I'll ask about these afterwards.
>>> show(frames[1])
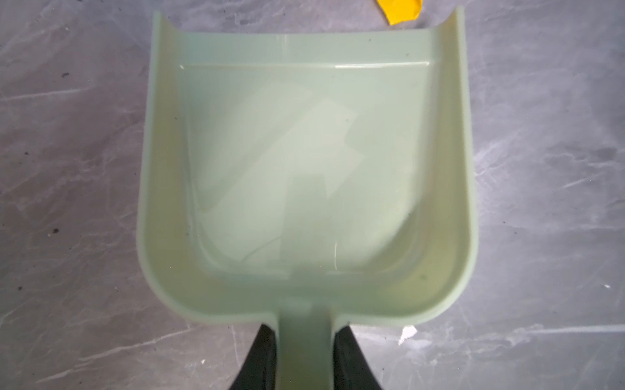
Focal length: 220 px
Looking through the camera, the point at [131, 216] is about 13 centimetres away.
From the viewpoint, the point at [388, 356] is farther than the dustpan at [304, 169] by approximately 2 centimetres.
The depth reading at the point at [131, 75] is 12 centimetres.
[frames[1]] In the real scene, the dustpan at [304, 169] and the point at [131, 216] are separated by 11 centimetres, point to point.
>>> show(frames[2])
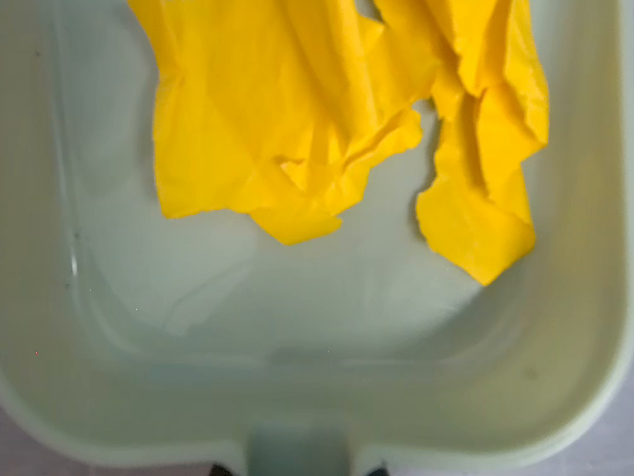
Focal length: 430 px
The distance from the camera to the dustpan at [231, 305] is 10 centimetres.
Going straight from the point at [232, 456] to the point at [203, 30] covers 8 centimetres.
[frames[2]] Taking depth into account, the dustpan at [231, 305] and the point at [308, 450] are 3 centimetres apart.
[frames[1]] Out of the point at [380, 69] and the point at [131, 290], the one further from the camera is the point at [131, 290].
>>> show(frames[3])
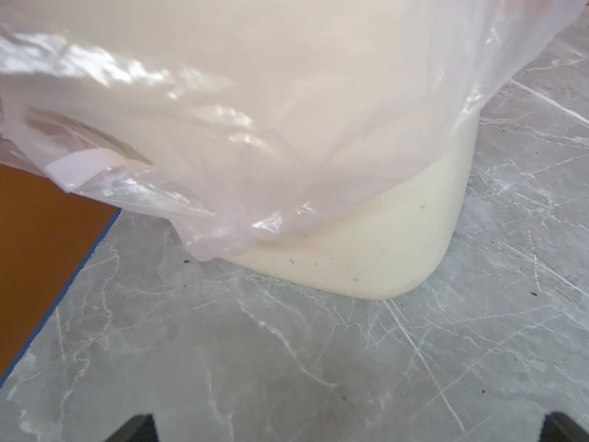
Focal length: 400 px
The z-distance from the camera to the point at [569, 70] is 32 centimetres.
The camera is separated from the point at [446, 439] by 18 centimetres.
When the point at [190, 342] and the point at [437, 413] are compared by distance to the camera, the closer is the point at [437, 413].
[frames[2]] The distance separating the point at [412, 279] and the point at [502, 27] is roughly 5 centimetres.
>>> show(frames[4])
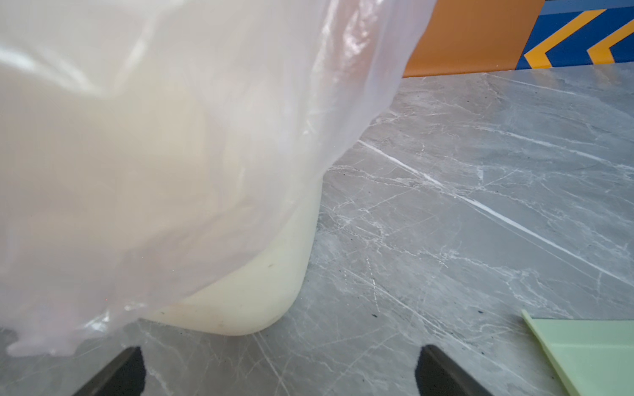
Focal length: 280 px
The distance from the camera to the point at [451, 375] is 9 centimetres.
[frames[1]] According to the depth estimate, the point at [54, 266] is 14 centimetres from the camera.
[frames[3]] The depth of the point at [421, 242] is 19 centimetres.
